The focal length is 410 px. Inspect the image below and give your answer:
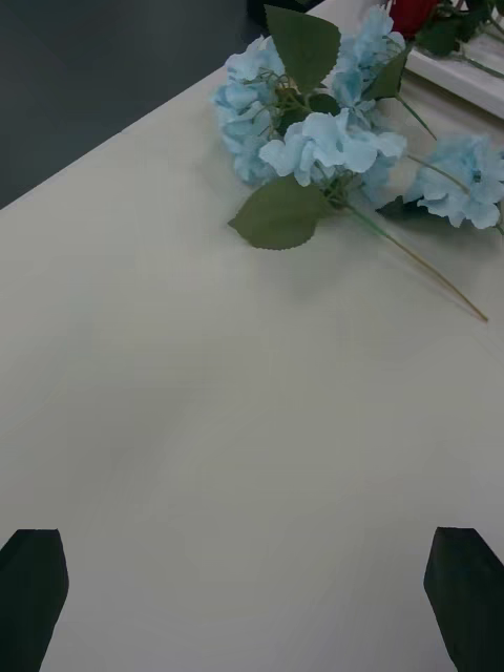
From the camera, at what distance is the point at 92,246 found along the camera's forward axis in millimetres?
426

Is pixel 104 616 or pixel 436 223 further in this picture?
pixel 436 223

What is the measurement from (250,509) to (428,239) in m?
0.360

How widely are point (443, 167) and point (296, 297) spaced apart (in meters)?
0.225

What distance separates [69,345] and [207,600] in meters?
0.237

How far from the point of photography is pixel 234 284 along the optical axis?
1.382 ft

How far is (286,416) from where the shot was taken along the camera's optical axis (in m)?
0.361

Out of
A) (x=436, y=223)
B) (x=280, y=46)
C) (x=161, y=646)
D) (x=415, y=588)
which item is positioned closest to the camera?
(x=161, y=646)

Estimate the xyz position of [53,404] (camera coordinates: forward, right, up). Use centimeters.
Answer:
(34.6, -16.6, -5.8)

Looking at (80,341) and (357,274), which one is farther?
(357,274)

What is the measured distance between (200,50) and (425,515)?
2270 mm

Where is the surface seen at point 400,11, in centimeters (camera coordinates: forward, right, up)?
(63.5, 23.5, 50.8)

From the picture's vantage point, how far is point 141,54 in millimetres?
1918

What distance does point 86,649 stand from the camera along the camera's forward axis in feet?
0.889

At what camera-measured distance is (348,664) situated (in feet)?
0.923

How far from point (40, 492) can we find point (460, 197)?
1.569ft

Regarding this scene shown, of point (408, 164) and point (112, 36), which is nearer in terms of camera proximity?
point (408, 164)

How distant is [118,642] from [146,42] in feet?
7.825

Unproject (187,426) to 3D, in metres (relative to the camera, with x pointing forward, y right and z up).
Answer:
(0.348, -0.053, -0.077)

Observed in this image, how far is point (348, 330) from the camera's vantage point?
0.409 meters

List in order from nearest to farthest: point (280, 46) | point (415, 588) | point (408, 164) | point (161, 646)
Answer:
1. point (161, 646)
2. point (415, 588)
3. point (280, 46)
4. point (408, 164)

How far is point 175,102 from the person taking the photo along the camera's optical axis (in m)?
0.551

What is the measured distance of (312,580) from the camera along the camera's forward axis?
0.303m
